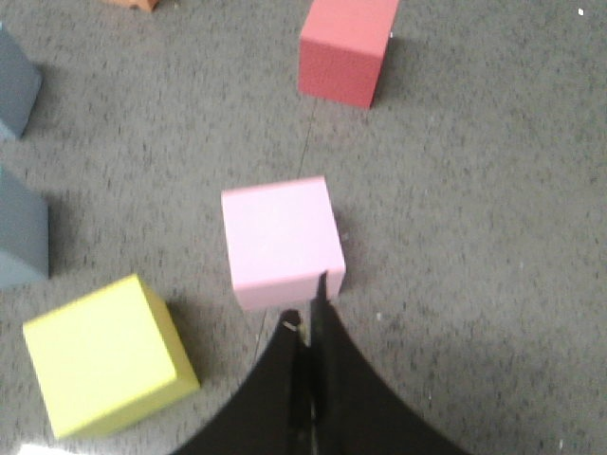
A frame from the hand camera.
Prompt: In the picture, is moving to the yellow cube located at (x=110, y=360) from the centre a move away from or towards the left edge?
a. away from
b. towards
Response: b. towards

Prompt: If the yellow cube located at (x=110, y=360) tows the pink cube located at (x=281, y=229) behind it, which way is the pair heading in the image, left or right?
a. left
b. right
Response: a. left

